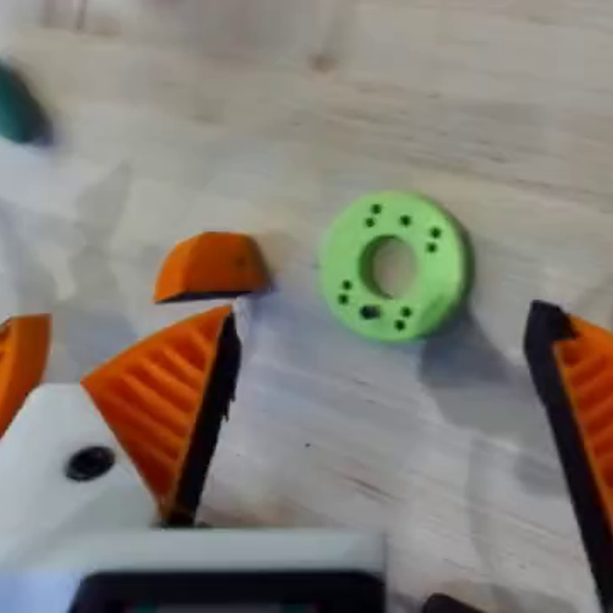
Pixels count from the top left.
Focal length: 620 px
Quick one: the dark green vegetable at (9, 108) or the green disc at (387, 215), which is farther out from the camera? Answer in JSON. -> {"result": "dark green vegetable"}
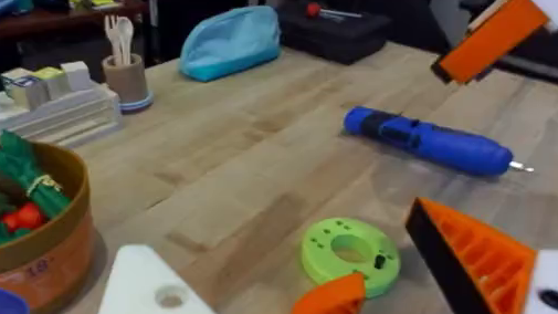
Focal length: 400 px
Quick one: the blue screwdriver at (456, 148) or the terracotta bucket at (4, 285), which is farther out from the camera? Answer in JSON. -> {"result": "blue screwdriver"}
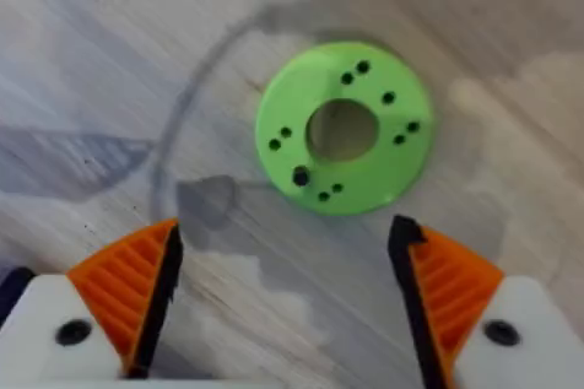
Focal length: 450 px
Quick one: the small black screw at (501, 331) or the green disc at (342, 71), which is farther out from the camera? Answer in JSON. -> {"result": "green disc"}
